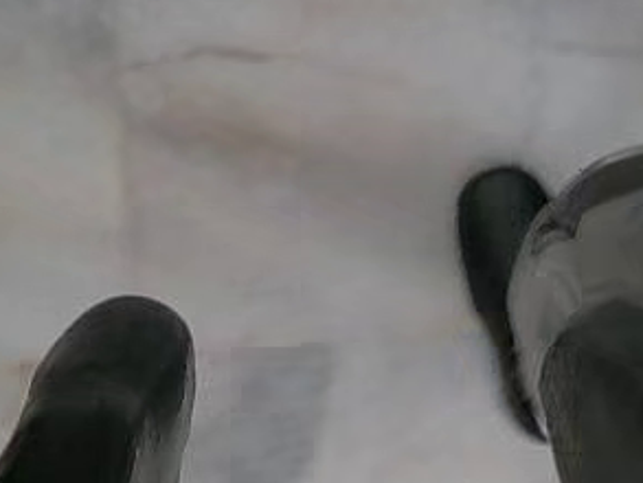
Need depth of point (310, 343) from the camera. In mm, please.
Maybe 607 mm.
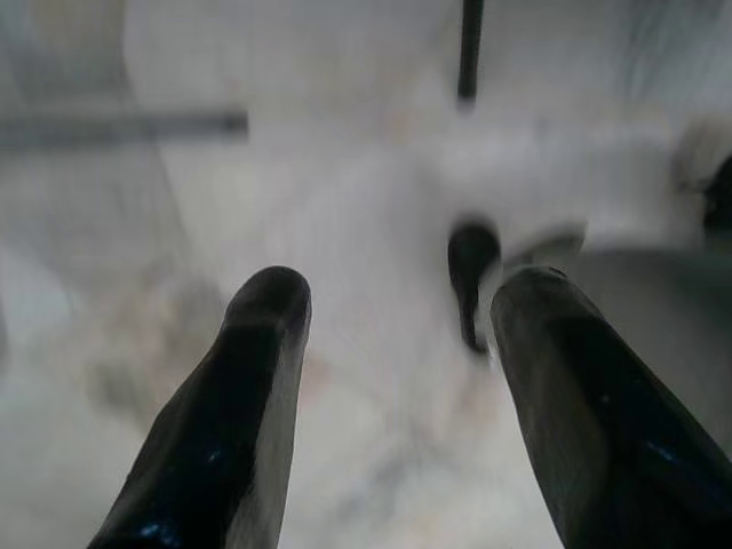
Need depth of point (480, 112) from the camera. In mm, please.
Maybe 573 mm.
